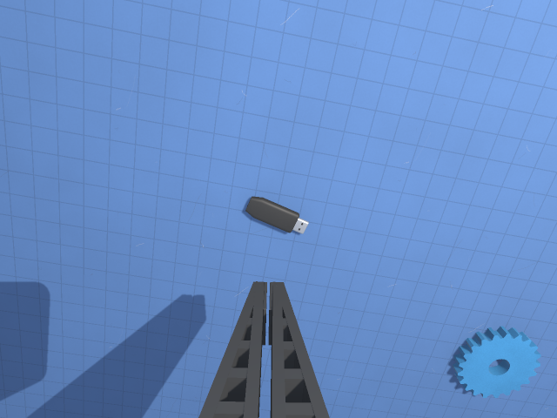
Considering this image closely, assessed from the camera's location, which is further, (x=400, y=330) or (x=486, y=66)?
(x=400, y=330)

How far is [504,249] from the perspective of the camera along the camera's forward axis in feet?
0.72

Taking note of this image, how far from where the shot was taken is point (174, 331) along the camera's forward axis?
0.24 metres

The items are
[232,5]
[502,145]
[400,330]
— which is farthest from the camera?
[400,330]

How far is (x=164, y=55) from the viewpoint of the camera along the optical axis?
179mm

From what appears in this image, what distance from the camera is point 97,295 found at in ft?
0.75

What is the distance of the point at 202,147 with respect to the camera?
0.642 feet

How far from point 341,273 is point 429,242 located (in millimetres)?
55

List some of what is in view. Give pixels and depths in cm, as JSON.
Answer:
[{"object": "gear", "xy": [492, 350], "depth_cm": 23.5}, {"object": "plug", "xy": [276, 215], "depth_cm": 20.4}]

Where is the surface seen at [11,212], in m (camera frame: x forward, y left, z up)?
(0.208, 0.153, -0.002)

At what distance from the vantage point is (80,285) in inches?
8.85

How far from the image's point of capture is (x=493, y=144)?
196 millimetres

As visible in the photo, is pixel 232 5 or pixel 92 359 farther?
pixel 92 359

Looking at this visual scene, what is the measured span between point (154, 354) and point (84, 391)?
2.43 inches

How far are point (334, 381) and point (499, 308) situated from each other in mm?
120

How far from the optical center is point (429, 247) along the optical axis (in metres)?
0.22

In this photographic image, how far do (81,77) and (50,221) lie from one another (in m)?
0.09

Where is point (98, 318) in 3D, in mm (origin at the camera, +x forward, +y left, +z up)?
(233, 116, -71)
